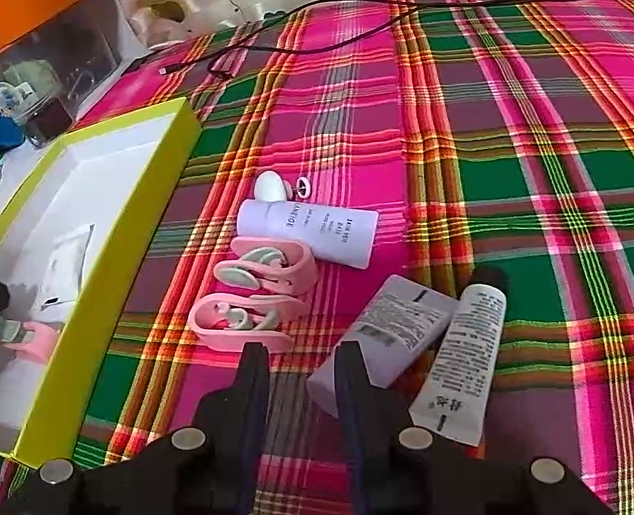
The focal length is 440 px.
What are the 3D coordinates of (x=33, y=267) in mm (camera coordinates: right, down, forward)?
(-214, 10, 280)

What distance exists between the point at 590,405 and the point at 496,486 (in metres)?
0.094

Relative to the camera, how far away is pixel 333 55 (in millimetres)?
376

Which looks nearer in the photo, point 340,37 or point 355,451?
point 355,451

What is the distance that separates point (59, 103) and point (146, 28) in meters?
0.168

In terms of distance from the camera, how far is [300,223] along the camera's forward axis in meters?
0.213

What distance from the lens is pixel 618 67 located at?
0.870 feet

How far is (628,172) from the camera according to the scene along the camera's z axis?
0.647ft

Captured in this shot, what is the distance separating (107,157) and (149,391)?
10.06 inches

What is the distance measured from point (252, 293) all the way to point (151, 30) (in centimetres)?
50.6

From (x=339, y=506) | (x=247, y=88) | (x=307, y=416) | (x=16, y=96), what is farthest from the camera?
(x=16, y=96)

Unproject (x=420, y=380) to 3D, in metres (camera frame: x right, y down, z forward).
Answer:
(0.040, 0.047, 0.160)

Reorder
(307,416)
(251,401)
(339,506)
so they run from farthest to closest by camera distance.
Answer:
(307,416), (339,506), (251,401)

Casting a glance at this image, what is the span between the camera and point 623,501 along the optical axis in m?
0.105

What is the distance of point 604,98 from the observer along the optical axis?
0.243 meters

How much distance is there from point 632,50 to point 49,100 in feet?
2.115

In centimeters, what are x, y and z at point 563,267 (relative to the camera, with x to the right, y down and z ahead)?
(11.1, 0.5, 17.4)

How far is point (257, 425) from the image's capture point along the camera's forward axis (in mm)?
88

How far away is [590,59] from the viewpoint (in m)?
0.280

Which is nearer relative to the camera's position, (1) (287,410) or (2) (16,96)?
(1) (287,410)

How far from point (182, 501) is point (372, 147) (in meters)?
0.235

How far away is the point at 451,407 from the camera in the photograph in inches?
5.66

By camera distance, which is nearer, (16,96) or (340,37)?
(340,37)
